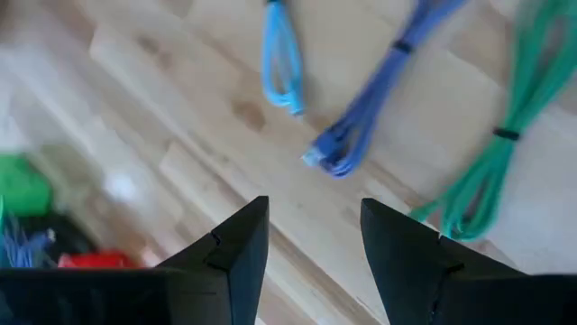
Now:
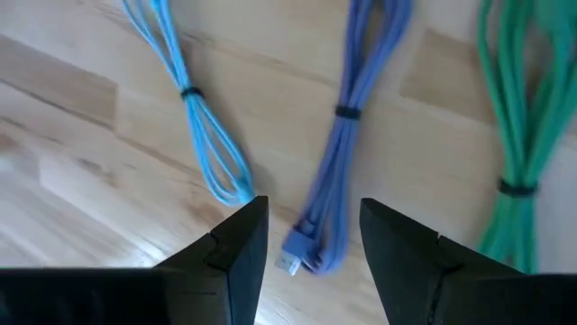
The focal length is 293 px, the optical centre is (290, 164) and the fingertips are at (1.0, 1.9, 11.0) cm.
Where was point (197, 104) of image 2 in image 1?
[276, 13]
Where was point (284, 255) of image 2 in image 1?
[311, 150]
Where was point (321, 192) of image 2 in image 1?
[357, 111]
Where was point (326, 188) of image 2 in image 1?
[362, 108]
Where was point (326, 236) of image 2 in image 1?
[349, 147]
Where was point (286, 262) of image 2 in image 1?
[311, 155]
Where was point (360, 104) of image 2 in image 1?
[413, 43]
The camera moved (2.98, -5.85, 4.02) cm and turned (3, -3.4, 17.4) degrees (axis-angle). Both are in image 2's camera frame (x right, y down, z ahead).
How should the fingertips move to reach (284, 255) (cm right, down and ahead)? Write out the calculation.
Match in image 1: (311, 150)
Lens distortion: small
With the camera's turn undone = (311, 150) rotated by (-3, 3.4, -17.4) degrees = (325, 157)
Parallax in y = 157 - 255 = -98 px
Pixels from centre = 157 - 164 = -7 px
Depth = (focal length × move down - pixels from centre × move ahead) / parallax = (293 × (-5.85) - (-7) × 4.02) / (-98) = (-1714.05 - (-28.14)) / (-98) = -1685.91 / (-98) = 17.2 cm
Right of the camera = (x - centre x) × depth / focal length = (284 - 290) × 17.2 / 293 = -0.4 cm
Down from the camera = (y - centre y) × depth / focal length = (255 - 164) × 17.2 / 293 = 5.3 cm
From the fingertips = (right, down, depth) - fingertips = (-0.4, 5.3, 17.2) - (1.0, 1.9, 11.0) = (-1.4, 3.4, 6.2) cm
Would closing now pinch that exact spot? no
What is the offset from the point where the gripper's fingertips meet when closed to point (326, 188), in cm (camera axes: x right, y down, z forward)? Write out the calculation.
Match in image 1: (362, 108)
Lens distortion: small
With the camera's turn undone = (362, 108) rotated by (-3, 3.4, -17.4) degrees = (362, 101)
Parallax in y = 101 - 188 = -87 px
Pixels from centre = 101 - 164 = -63 px
Depth = (focal length × move down - pixels from centre × move ahead) / parallax = (293 × (-5.85) - (-63) × 4.02) / (-87) = (-1714.05 - (-253.26)) / (-87) = -1460.79 / (-87) = 16.8 cm
Right of the camera = (x - centre x) × depth / focal length = (326 - 290) × 16.8 / 293 = 2.1 cm
Down from the camera = (y - centre y) × depth / focal length = (188 - 164) × 16.8 / 293 = 1.4 cm
From the fingertips = (right, down, depth) - fingertips = (2.1, 1.4, 16.8) - (1.0, 1.9, 11.0) = (1.1, -0.5, 5.8) cm
Would closing now pinch that exact spot? no
